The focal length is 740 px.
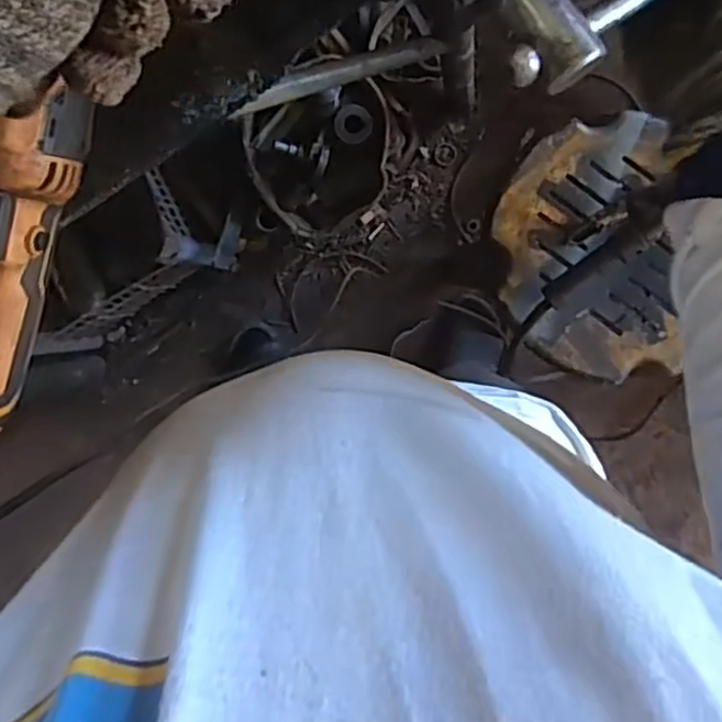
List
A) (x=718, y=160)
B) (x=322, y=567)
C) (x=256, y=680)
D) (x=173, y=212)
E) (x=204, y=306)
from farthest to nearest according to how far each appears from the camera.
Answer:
1. (x=204, y=306)
2. (x=173, y=212)
3. (x=718, y=160)
4. (x=322, y=567)
5. (x=256, y=680)

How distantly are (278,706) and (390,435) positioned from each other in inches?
4.71

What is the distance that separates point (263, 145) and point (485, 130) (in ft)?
1.300

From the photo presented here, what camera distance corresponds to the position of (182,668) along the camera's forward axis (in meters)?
0.238

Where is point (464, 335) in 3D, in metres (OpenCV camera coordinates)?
(0.183, -0.053, 1.284)

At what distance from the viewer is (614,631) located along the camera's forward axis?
231 mm

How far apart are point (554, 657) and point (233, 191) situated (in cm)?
107.2

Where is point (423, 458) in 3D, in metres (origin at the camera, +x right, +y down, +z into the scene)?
(0.027, 0.036, 0.316)

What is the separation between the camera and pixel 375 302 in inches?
51.21

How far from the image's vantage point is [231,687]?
23.8 cm

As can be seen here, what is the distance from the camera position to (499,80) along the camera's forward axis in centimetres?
121.4

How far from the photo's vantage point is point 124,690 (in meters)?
0.246

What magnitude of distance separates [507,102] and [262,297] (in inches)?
21.92

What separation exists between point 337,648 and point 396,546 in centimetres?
4.2

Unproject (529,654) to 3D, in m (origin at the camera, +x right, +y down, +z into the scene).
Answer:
(0.050, 0.080, 0.233)

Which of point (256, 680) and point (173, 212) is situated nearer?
point (256, 680)

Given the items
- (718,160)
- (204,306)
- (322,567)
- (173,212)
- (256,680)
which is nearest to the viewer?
(256,680)

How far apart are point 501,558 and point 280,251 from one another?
3.657 feet

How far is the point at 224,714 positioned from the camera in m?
0.232

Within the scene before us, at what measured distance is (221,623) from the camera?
0.255 metres

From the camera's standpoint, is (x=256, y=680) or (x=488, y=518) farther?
(x=488, y=518)

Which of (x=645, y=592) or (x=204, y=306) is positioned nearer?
(x=645, y=592)

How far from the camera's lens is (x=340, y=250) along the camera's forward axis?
1306 millimetres
